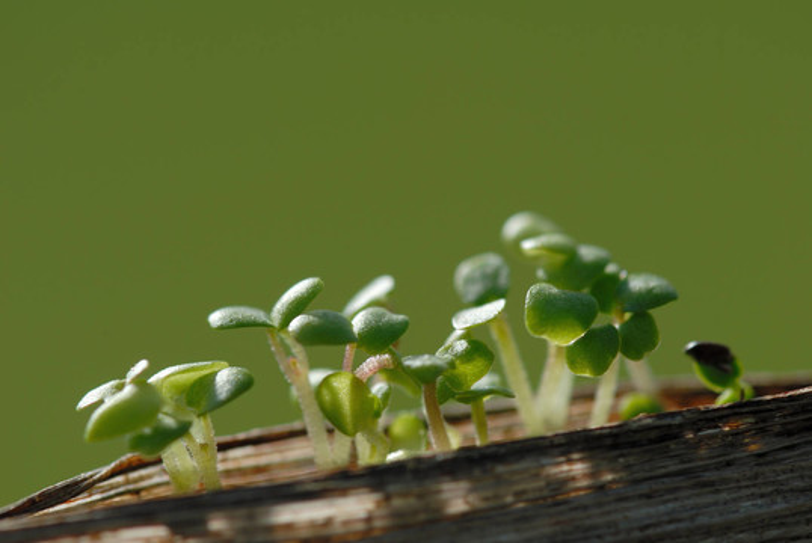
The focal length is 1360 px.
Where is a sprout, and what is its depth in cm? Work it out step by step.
Position in the image: (293, 349)
Opposite edges: (278, 299), (332, 463)
Size in the image = sqrt((332 - 278)^2 + (463 - 299)^2) = 173 px
Actual size: about 1.0 cm
Depth = focal length * actual size / size in the image = 1360 * 1.0 / 173 = 7.9 cm
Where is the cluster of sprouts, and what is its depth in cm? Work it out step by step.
Position in the image: (458, 370)
Opposite edges: (91, 420), (725, 347)
Size in the image = sqrt((725 - 91)^2 + (420 - 347)^2) = 638 px
Actual size: about 3.9 cm
Depth = focal length * actual size / size in the image = 1360 * 3.9 / 638 = 8.3 cm
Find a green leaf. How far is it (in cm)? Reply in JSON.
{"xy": [124, 412], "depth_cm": 7.2}
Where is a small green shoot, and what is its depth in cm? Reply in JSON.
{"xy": [168, 417], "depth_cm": 7.5}
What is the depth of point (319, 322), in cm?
7.8
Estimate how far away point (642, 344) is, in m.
0.084
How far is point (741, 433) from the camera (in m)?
0.074
